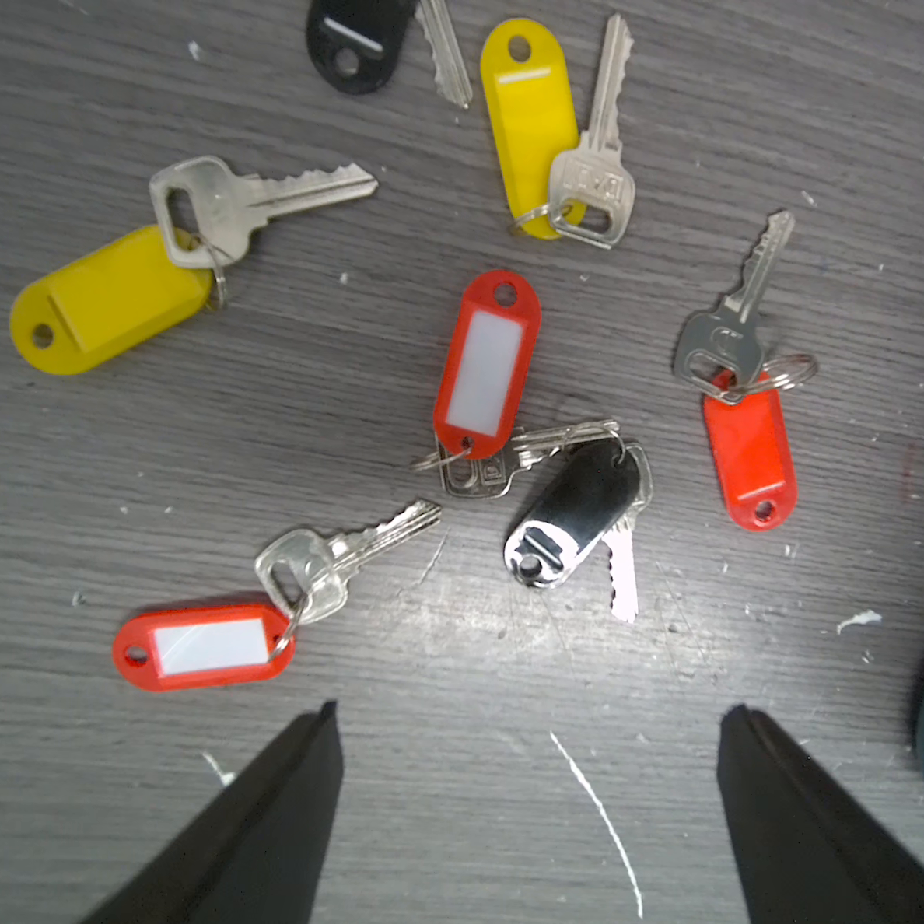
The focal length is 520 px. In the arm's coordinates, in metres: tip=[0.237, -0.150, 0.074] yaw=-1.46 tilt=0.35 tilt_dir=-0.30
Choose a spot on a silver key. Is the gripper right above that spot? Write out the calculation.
Silver key: at (234, 202)
Going straight down, the gripper lands at: (486, 597)
Gap right in the picture: about -0.062 m
Gap up in the picture: about 0.102 m
Picture right, in the arm's axes = (cos(yaw), sin(yaw)) = (cos(-1.46), sin(-1.46)) = (0.111, -0.994)
Picture up, in the arm's axes = (-sin(yaw), cos(yaw)) = (0.994, 0.111)
Move = gap right * picture right + gap up * picture up = -0.062 * (0.111, -0.994) + 0.102 * (0.994, 0.111) = (0.095, 0.073) m
Target = tip + move = (0.237, -0.150) + (0.095, 0.073) = (0.332, -0.077) m
Length of the move = sqrt(0.095^2 + 0.073^2) = 0.120 m
Lined up (within 0.02 m)? 0.120 >= 0.02, so no
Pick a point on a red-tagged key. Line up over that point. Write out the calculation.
Red-tagged key: at (488, 361)
Going straight down, the gripper lands at: (486, 597)
Gap right in the picture: about 0.000 m
Gap up in the picture: about 0.066 m
Picture right, in the arm's axes = (cos(yaw), sin(yaw)) = (cos(-1.46), sin(-1.46)) = (0.111, -0.994)
Picture up, in the arm's axes = (-sin(yaw), cos(yaw)) = (0.994, 0.111)
Move = gap right * picture right + gap up * picture up = 0.000 * (0.111, -0.994) + 0.066 * (0.994, 0.111) = (0.066, 0.007) m
Target = tip + move = (0.237, -0.150) + (0.066, 0.007) = (0.303, -0.143) m
Length of the move = sqrt(0.066^2 + 0.007^2) = 0.066 m
Lined up before moving (within 0.02 m)? 0.066 >= 0.02, so no
